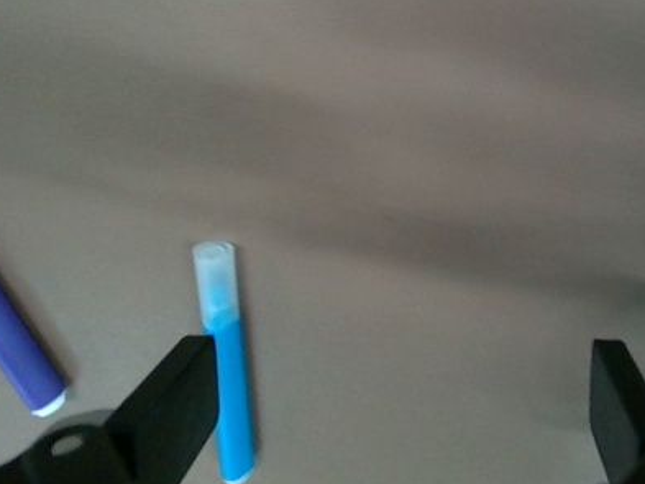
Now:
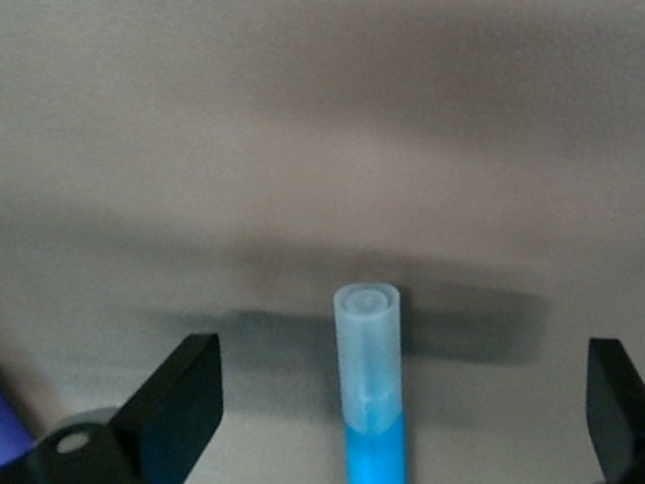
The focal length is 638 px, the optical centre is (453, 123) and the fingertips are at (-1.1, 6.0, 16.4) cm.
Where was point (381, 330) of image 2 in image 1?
[221, 269]
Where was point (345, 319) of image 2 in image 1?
[198, 262]
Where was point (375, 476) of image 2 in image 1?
[221, 356]
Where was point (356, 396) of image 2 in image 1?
[207, 306]
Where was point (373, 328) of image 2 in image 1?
[215, 268]
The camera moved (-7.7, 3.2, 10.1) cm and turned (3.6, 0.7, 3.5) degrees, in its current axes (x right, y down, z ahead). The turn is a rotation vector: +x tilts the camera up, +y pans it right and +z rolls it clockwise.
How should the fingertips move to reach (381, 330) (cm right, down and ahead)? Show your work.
In image 1: (221, 269)
Lens distortion: small
Corrected for the turn = (221, 269) rotated by (-3.6, -0.7, -3.5) degrees = (219, 327)
Disparity in x = 219 - 381 = -162 px
Pixels from centre = 219 - 453 = -234 px
Depth = (focal length · move right - pixels from centre · move ahead) / disparity = (638 · (-7.7) - (-234) · 10.1) / (-162) = (-4912.6 - (-2363.4)) / (-162) = -2549.2 / (-162) = 15.7 cm
Right of the camera = (x - centre x) · depth / focal length = (381 - 453) · 15.7 / 638 = -1.8 cm
Down from the camera = (y - centre y) · depth / focal length = (330 - 123) · 15.7 / 638 = 5.1 cm
From the fingertips = (right, down, depth) - fingertips = (-1.8, 5.1, 15.7) - (-1.1, 6.0, 16.4) = (-0.7, -0.9, -0.7) cm
Between the fingers? yes
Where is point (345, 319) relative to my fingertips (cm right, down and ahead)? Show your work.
In image 1: (198, 262)
Lens distortion: small
Corrected for the turn = (198, 262) rotated by (-3.6, -0.7, -3.5) degrees = (195, 321)
Disparity in x = 195 - 345 = -150 px
Pixels from centre = 195 - 453 = -258 px
Depth = (focal length · move right - pixels from centre · move ahead) / disparity = (638 · (-7.7) - (-258) · 10.1) / (-150) = (-4912.6 - (-2605.8)) / (-150) = -2306.8 / (-150) = 15.4 cm
Right of the camera = (x - centre x) · depth / focal length = (345 - 453) · 15.4 / 638 = -2.6 cm
Down from the camera = (y - centre y) · depth / focal length = (319 - 123) · 15.4 / 638 = 4.7 cm
From the fingertips = (right, down, depth) - fingertips = (-2.6, 4.7, 15.4) - (-1.1, 6.0, 16.4) = (-1.5, -1.3, -1.0) cm
Between the fingers? maybe
